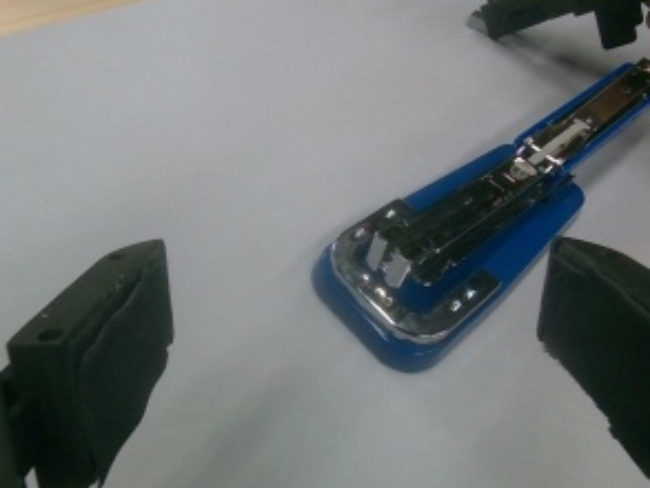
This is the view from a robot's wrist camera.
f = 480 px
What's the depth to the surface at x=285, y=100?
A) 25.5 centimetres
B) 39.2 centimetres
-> A)
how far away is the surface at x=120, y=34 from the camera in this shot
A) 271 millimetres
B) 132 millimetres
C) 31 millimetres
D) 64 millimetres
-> A)
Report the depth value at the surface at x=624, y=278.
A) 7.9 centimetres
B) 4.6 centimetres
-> A)
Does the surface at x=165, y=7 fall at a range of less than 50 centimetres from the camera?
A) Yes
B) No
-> A)
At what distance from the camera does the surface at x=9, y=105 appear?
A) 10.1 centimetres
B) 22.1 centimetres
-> B)
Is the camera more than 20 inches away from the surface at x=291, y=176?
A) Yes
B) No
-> B)
